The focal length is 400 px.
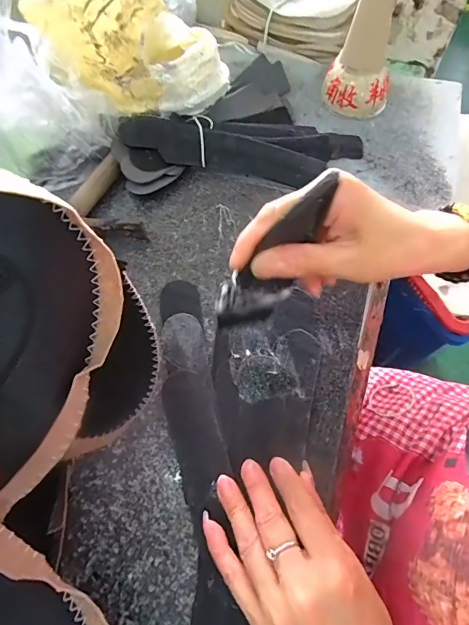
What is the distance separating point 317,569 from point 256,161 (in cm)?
34.6

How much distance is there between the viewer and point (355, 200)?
232 mm

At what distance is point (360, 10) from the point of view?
367mm

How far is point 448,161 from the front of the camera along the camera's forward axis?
1.366 ft

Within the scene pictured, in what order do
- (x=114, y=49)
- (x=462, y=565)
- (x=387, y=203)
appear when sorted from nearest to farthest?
(x=387, y=203)
(x=462, y=565)
(x=114, y=49)

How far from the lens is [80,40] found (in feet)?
1.265

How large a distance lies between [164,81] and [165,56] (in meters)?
0.060

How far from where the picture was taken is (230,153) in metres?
0.404

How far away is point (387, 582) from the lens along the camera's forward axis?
1.084 feet

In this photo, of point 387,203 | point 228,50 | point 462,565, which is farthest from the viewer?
point 228,50

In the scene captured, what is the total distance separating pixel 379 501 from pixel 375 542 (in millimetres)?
36

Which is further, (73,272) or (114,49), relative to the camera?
(114,49)

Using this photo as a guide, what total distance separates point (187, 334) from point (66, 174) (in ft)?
0.708

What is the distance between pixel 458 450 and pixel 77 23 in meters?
0.509

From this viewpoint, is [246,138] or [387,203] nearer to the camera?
[387,203]

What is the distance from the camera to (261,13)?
461 mm

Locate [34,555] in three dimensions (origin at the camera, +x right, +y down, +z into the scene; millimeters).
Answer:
(-105, 128, 214)

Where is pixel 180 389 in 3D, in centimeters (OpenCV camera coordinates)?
(-4.2, 5.9, 31.2)

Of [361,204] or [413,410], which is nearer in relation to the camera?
[361,204]

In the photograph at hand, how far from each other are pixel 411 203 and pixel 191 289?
229mm

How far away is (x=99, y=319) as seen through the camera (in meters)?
0.209

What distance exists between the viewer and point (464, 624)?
268 millimetres

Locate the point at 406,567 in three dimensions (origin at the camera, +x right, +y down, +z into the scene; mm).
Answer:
(132, 196, 316)
